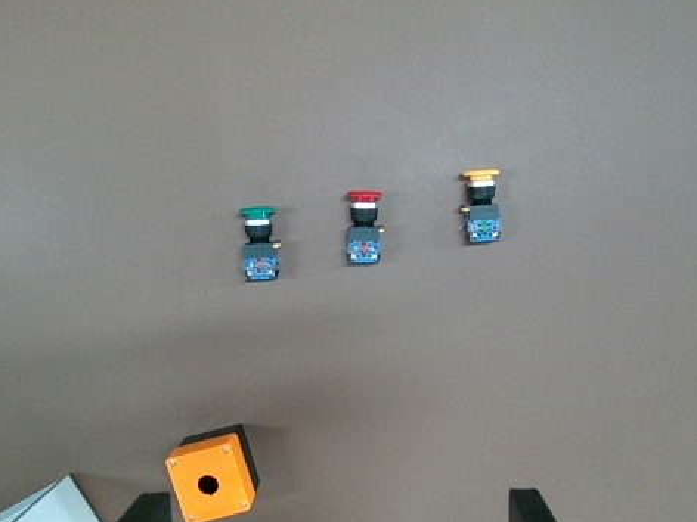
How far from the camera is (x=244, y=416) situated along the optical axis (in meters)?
0.654

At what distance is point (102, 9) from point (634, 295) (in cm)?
65.7

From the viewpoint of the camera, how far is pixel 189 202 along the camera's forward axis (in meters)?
0.640

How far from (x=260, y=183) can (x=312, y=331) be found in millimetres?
173

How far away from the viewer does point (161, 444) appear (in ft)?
2.163

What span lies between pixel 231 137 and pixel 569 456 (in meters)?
0.529

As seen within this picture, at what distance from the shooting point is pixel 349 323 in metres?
0.643

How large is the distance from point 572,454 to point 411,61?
48.3 cm

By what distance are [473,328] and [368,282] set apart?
130 millimetres

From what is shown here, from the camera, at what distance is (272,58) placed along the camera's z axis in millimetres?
625

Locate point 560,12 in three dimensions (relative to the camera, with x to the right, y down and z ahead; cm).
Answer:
(22.7, -26.6, 61.1)

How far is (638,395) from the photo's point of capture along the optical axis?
63.7cm

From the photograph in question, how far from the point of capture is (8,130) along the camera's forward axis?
0.640 metres

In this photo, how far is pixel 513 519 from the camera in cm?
14.4

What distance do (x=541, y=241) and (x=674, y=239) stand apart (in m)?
0.151

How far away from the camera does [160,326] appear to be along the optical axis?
65.0 centimetres

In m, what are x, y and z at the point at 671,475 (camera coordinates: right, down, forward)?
(0.383, 0.255, 0.643)

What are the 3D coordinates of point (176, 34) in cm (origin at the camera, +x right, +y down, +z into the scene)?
(-18.2, -24.0, 62.7)
